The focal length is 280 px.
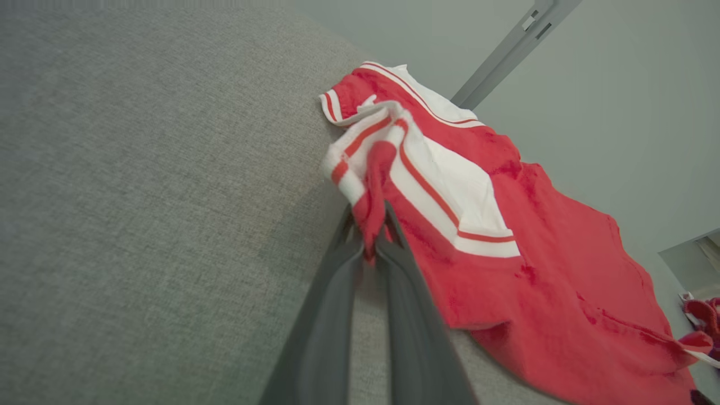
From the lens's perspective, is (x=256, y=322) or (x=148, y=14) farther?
(x=148, y=14)

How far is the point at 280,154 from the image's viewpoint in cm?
15.9

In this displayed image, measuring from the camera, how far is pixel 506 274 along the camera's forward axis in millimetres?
171

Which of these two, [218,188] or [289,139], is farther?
[289,139]

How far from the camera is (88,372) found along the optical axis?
0.261 feet

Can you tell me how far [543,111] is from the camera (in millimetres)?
677

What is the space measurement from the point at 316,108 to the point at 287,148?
5.1cm

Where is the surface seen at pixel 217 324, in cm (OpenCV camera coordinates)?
(-5.4, 5.0, 10.2)

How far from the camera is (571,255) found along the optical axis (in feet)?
0.80

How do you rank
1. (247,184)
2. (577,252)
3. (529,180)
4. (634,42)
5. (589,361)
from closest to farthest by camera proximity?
1. (247,184)
2. (589,361)
3. (577,252)
4. (529,180)
5. (634,42)

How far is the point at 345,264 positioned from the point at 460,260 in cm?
10.3

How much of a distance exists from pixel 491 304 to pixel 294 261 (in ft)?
0.34

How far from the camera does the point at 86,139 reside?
11.4cm

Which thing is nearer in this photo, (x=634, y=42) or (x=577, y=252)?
(x=577, y=252)

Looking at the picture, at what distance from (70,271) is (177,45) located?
0.485 ft

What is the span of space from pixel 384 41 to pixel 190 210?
0.61 metres

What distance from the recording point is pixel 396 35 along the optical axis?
0.59 m

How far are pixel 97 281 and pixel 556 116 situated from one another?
86.3cm

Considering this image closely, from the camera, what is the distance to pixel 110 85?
0.13 metres

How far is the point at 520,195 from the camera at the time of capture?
0.888ft

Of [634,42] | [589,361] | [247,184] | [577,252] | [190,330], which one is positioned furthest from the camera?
[634,42]

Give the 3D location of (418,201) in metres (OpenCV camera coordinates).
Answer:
(0.028, 0.003, 0.130)

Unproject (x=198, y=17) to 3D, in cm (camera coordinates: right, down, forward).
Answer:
(-12.0, -13.1, 19.8)
